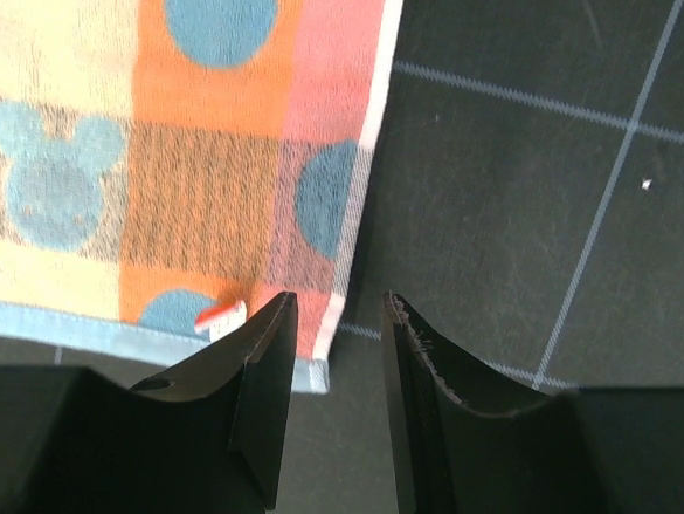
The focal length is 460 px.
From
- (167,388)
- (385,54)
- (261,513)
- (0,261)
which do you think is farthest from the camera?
(0,261)

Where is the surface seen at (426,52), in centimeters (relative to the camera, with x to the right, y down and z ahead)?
(3.2, -7.9, 17.4)

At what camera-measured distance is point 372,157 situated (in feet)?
0.579

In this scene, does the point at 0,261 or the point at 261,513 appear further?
the point at 0,261

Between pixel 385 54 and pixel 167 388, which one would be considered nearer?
pixel 167 388

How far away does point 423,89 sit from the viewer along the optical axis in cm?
17.7

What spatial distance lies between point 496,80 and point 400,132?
0.041 metres

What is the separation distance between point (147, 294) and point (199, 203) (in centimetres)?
4.7

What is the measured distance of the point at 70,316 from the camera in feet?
0.659

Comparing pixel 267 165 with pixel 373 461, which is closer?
pixel 267 165

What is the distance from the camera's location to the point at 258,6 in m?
0.167

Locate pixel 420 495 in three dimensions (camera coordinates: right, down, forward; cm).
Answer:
(1.3, 4.0, 7.7)

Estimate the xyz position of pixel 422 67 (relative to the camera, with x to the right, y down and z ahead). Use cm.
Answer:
(3.1, -7.3, 17.5)

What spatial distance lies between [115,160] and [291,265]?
83 millimetres

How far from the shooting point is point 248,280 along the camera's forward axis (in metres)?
0.190

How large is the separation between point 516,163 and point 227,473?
156 millimetres

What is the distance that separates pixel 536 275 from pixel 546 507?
0.163m

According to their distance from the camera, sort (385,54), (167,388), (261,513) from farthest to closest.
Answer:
(385,54) > (261,513) > (167,388)

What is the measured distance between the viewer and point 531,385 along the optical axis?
7.76 inches

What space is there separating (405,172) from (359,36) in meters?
0.053

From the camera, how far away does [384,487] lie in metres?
0.214

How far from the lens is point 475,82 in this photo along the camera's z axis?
17.4 cm

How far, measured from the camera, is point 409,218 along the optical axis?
0.615ft
